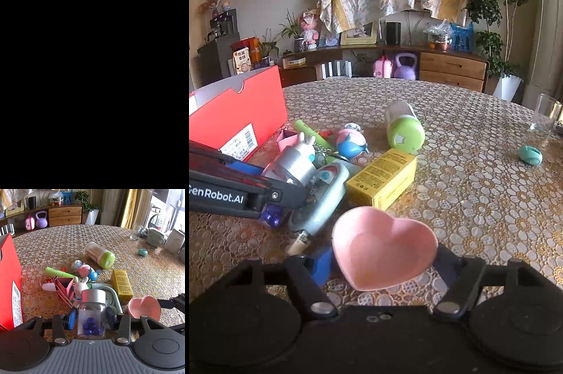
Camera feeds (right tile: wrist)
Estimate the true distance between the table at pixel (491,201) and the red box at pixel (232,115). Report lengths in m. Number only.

0.333

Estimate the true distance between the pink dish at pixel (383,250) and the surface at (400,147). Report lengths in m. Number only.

0.152

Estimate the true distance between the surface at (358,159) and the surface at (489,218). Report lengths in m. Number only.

0.164

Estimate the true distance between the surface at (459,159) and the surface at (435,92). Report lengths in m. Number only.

0.289

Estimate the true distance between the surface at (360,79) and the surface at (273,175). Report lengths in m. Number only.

0.485

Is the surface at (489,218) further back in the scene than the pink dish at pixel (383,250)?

Yes

